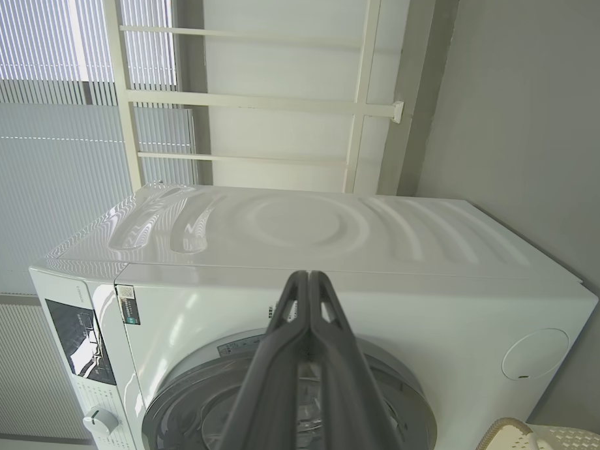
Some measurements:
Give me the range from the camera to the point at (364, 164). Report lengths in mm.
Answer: 1197 mm
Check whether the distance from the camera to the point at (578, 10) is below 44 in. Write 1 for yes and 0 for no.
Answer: 1
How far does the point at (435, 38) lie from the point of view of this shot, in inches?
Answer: 35.1 in
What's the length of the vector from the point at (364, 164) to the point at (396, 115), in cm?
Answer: 21.1 cm
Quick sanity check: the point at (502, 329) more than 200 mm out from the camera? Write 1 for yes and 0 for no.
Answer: 1
